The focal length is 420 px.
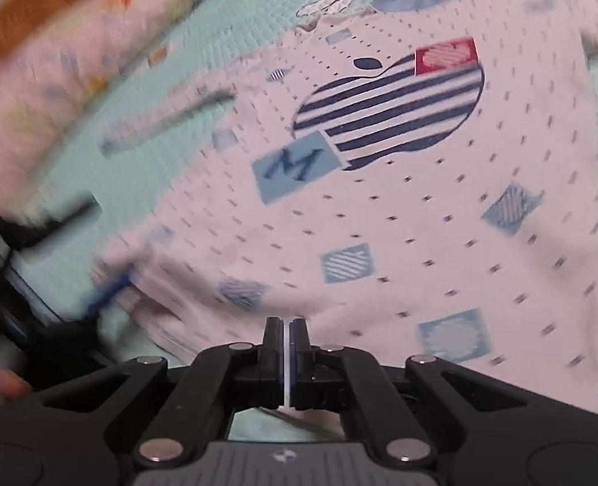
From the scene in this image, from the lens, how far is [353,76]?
1.187 feet

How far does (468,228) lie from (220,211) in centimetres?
19.7

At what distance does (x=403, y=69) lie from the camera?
329 millimetres

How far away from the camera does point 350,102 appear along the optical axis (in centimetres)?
33.8

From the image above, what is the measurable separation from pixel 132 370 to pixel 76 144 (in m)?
0.852

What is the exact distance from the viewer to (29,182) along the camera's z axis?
2.678 feet

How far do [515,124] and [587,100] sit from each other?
0.053 metres

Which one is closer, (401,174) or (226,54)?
(401,174)

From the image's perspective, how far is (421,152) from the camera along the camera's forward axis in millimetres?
258

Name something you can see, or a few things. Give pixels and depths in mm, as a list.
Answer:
- wooden headboard (22,23): 1173 mm

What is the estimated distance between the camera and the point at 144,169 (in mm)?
485

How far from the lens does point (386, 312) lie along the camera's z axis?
202 millimetres

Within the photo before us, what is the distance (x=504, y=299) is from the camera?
17.2 centimetres

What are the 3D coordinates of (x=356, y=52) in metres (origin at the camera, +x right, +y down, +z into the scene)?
(0.059, -0.192, 0.392)

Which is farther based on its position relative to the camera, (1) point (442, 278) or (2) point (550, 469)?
(1) point (442, 278)

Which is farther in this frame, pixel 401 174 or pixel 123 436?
pixel 401 174

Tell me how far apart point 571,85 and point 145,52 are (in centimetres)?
109.1

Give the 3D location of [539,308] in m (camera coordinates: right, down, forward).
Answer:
(0.104, 0.029, 0.160)
